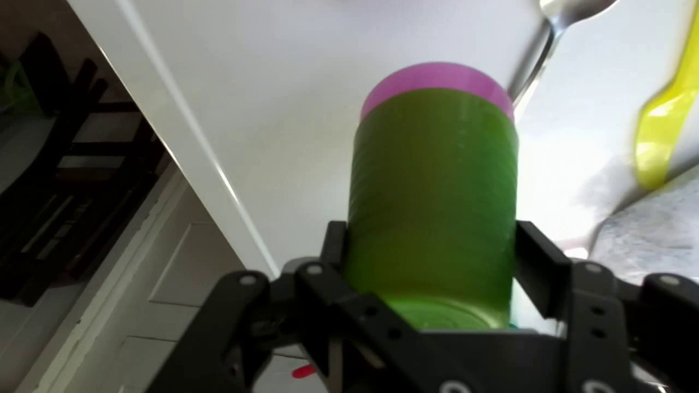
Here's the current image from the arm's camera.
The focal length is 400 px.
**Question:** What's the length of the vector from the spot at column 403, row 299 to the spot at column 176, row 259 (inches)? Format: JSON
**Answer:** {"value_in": 43}

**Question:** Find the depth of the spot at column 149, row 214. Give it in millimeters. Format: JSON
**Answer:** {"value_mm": 1129}

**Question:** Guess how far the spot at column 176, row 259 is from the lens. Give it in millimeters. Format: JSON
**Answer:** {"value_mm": 1089}

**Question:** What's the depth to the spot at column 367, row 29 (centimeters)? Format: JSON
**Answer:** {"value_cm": 22}

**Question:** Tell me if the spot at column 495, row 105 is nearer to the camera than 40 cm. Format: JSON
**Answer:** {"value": true}

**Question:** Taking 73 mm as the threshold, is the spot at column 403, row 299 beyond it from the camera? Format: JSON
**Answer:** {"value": true}

